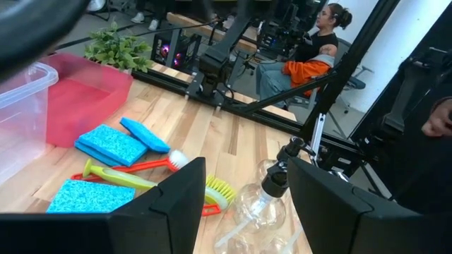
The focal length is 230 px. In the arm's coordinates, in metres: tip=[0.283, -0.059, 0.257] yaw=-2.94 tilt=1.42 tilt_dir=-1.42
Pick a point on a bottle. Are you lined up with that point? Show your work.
Bottle: at (253, 219)
Spot straight below the gripper: below the image
Offset right in the image ≈ 0.074 m
Offset up in the image ≈ 0.114 m
Image right, in the arm's axes = (cos(yaw), sin(yaw)) = (cos(-2.94), sin(-2.94)) = (-0.980, -0.200)
Image up, in the arm's axes = (-sin(yaw), cos(yaw)) = (0.200, -0.980)
Move = offset right * image right + offset up * image up = 0.074 * (-0.980, -0.200) + 0.114 * (0.200, -0.980) = (-0.050, -0.127) m
Target = tip + move = (0.283, -0.059) + (-0.050, -0.127) = (0.233, -0.186) m
Distance to move = sqrt((-0.050)^2 + (-0.127)^2) = 0.136 m
Lined up (within 0.02 m)? 0.136 >= 0.02, so no
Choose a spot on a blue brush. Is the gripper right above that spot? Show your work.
Blue brush: at (140, 131)
Spot straight below the gripper: below the image
Offset right in the image ≈ -0.134 m
Offset up in the image ≈ 0.325 m
Image right, in the arm's axes = (cos(yaw), sin(yaw)) = (cos(-2.94), sin(-2.94)) = (-0.980, -0.200)
Image up, in the arm's axes = (-sin(yaw), cos(yaw)) = (0.200, -0.980)
Move = offset right * image right + offset up * image up = -0.134 * (-0.980, -0.200) + 0.325 * (0.200, -0.980) = (0.196, -0.292) m
Target = tip + move = (0.283, -0.059) + (0.196, -0.292) = (0.479, -0.351) m
Distance to move = sqrt(0.196^2 + (-0.292)^2) = 0.352 m
Lined up (within 0.02 m)? 0.352 >= 0.02, so no
